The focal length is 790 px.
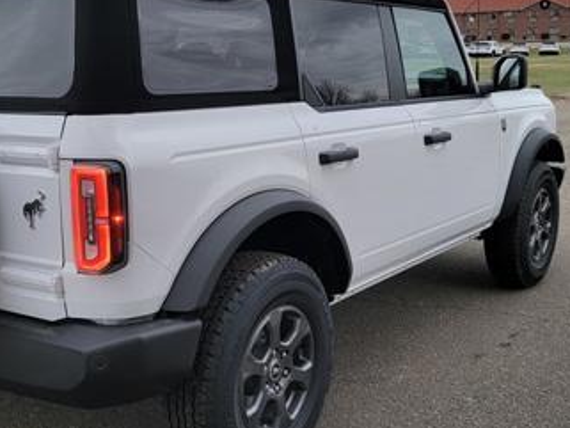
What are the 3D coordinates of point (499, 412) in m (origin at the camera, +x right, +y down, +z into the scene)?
(0.94, 0.88, 3.64)

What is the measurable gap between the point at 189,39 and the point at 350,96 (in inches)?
41.7

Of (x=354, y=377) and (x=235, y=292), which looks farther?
(x=354, y=377)

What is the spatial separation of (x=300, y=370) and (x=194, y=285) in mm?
749

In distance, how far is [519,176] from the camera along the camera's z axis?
5.08 metres

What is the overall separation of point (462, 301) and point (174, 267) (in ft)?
9.94

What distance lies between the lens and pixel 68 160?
2.37m

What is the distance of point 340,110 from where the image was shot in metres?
3.49

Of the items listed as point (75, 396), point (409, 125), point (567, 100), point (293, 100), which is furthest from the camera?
point (567, 100)

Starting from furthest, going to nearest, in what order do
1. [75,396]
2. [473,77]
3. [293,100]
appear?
[473,77], [293,100], [75,396]

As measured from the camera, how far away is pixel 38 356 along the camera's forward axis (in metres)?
2.44

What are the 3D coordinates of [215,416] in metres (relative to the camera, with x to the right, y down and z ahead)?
(-0.24, 0.69, 2.71)

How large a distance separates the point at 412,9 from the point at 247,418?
2.47 metres

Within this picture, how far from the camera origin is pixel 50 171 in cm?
240

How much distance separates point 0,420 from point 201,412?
49.4 inches

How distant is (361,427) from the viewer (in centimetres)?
348

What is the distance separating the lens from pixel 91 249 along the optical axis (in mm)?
2395

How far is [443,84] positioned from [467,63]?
361mm

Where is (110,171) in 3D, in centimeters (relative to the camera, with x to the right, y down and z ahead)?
(-53, -13, 235)

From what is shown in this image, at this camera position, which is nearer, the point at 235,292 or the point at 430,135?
the point at 235,292

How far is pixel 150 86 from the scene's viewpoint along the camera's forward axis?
2580 millimetres

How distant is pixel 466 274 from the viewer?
5.82 metres
